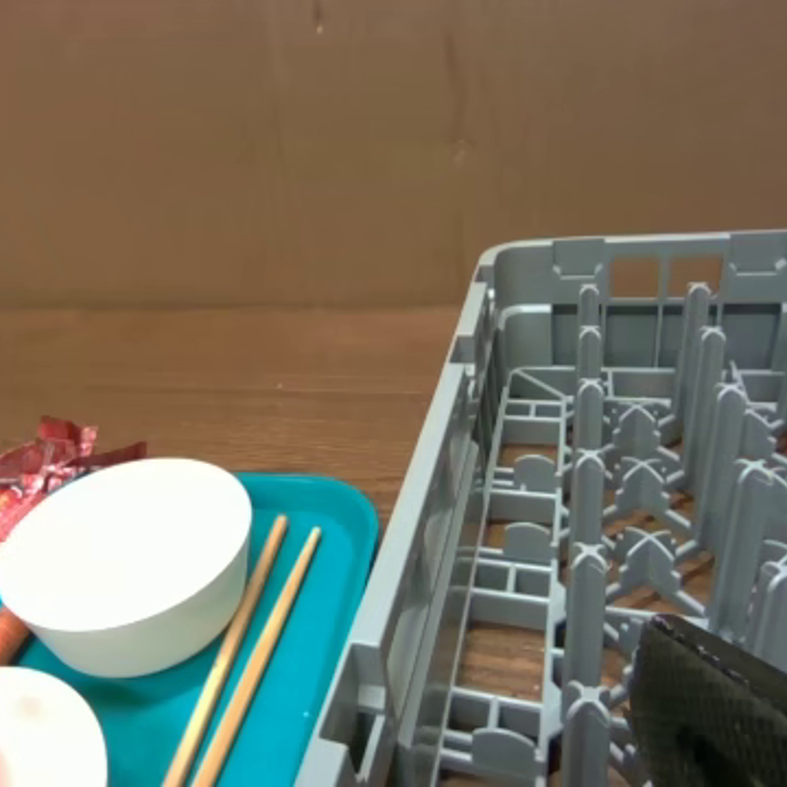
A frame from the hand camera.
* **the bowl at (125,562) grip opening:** 10.5 centimetres
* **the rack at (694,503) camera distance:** 34.6 centimetres
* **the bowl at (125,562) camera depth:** 32.8 centimetres
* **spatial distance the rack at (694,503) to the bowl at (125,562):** 27.6 centimetres
